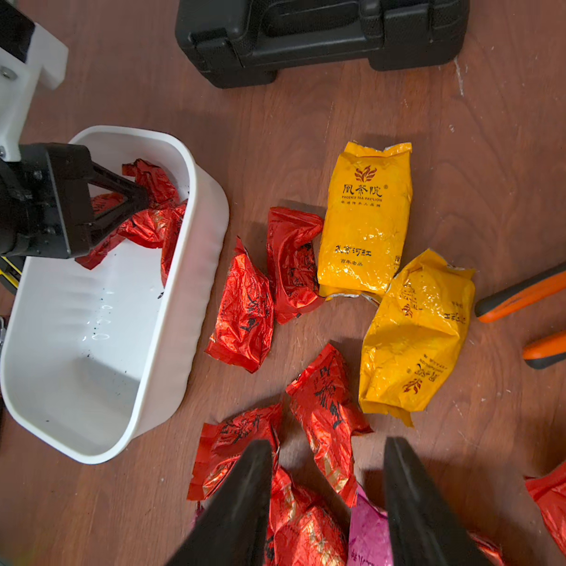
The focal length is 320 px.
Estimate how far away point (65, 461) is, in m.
0.329
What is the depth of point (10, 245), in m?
0.195
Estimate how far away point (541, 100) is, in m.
0.231
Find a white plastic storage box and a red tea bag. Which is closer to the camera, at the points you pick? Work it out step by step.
White plastic storage box: pixel (104, 333), depth ≈ 32.7 cm
Red tea bag: pixel (327, 413), depth ≈ 20.2 cm
Depths: 20.2 < 32.7
Answer: red tea bag
